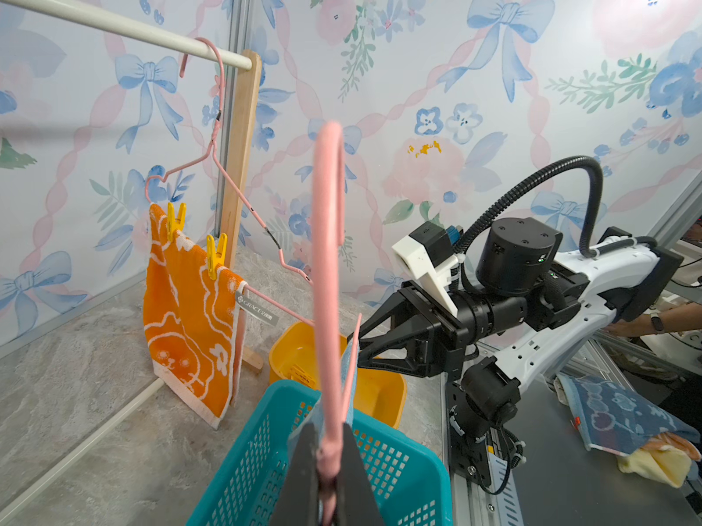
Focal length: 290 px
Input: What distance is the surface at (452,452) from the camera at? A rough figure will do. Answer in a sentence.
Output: In camera coordinates, the surface at (452,452) has a depth of 53 cm.
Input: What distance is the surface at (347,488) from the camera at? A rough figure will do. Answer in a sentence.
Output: In camera coordinates, the surface at (347,488) has a depth of 7 cm.
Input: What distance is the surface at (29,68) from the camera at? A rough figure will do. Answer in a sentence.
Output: In camera coordinates, the surface at (29,68) has a depth of 36 cm.
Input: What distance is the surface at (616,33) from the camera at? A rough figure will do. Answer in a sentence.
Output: In camera coordinates, the surface at (616,33) has a depth of 58 cm.
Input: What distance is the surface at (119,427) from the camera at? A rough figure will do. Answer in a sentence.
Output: In camera coordinates, the surface at (119,427) has a depth of 39 cm.
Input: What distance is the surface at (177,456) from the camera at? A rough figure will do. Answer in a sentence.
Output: In camera coordinates, the surface at (177,456) has a depth of 39 cm.
